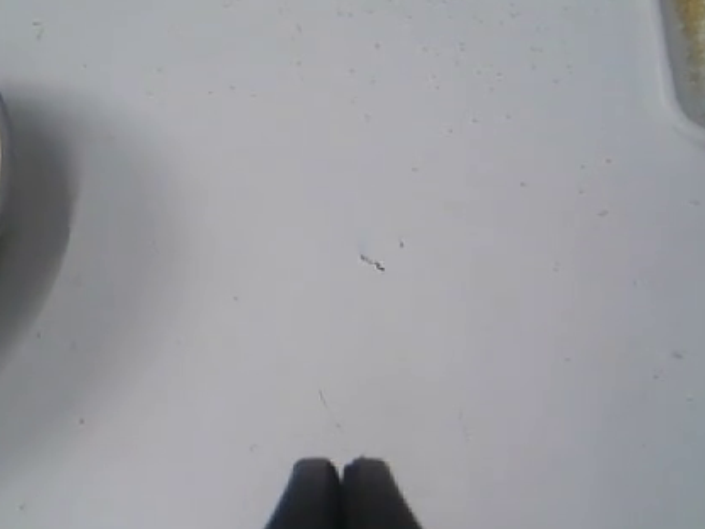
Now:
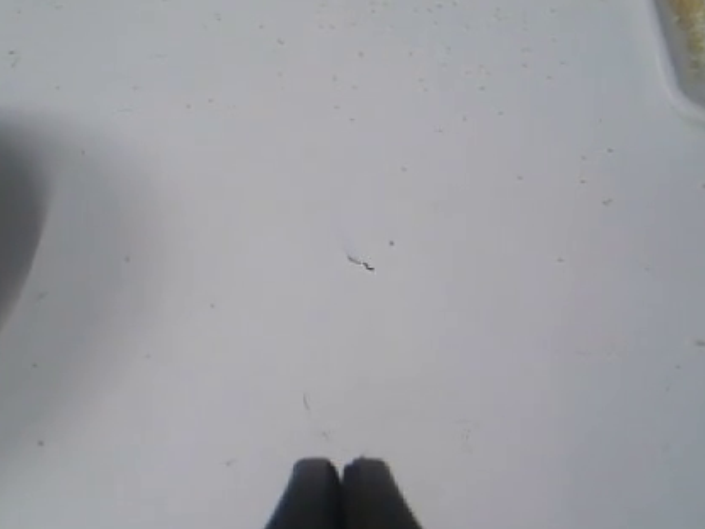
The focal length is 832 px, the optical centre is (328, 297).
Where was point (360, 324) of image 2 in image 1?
[371, 323]
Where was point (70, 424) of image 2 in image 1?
[108, 407]
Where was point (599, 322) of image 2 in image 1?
[587, 332]
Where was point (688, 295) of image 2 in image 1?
[670, 310]
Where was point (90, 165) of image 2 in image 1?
[118, 149]
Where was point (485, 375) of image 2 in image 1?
[483, 378]
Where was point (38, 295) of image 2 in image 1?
[73, 280]
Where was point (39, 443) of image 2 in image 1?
[81, 423]
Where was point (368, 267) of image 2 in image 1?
[379, 266]
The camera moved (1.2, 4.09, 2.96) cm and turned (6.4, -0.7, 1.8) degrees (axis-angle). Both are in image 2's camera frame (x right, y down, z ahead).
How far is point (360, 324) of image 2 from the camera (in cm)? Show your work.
In image 1: (371, 323)
Lens distortion: small
Without the rotation = (371, 323) rotated by (-6.4, 0.7, -1.8) degrees = (384, 415)
Parallax in y = 415 - 324 = 91 px
Pixels from centre = 415 - 297 = 118 px
Depth = (focal length × move down - pixels from centre × move ahead) / parallax = (832 × 4.09 - 118 × 2.96) / 91 = (3402.88 - 349.28) / 91 = 3053.6 / 91 = 33.6 cm
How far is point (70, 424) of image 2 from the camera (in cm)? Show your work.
In image 1: (108, 407)
Lens distortion: small
Without the rotation = (108, 407) rotated by (-6.4, 0.7, -1.8) degrees = (119, 510)
Parallax in y = 510 - 424 = 86 px
Pixels from centre = 510 - 297 = 213 px
Depth = (focal length × move down - pixels from centre × move ahead) / parallax = (832 × 4.09 - 213 × 2.96) / 86 = (3402.88 - 630.48) / 86 = 2772.4 / 86 = 32.2 cm
